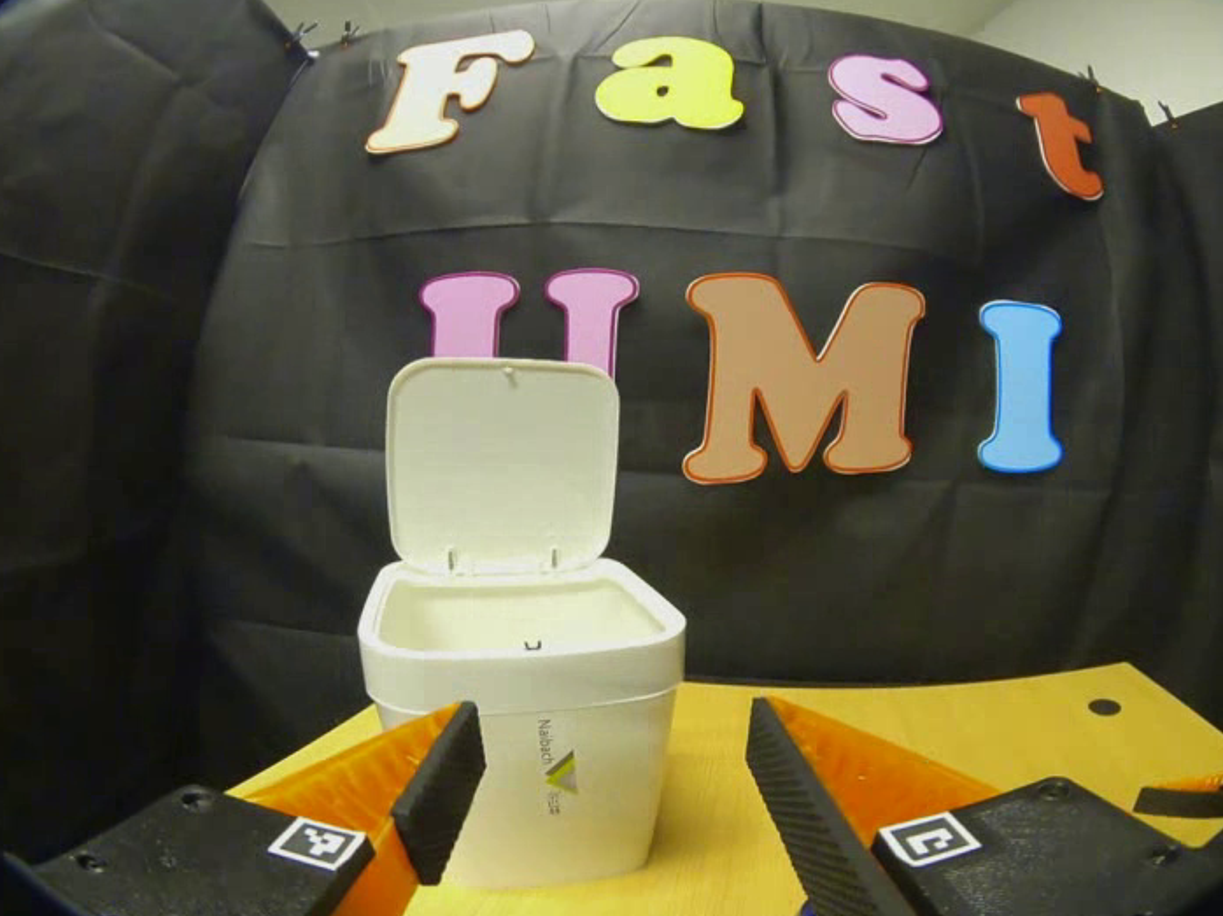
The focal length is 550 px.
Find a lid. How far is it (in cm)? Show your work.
Position in the image: (500, 422)
Edges: (386, 465), (615, 465)
Apparent size = 615 - 386 = 229 px
True size ~ 18.8 cm
Distance from the camera = focal length * true size / apparent size = 550 * 18.8 / 229 = 45.2 cm
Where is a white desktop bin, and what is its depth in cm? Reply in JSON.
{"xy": [516, 624], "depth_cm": 44.9}
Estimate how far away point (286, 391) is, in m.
0.744
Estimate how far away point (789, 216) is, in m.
0.670
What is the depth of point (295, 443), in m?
0.746
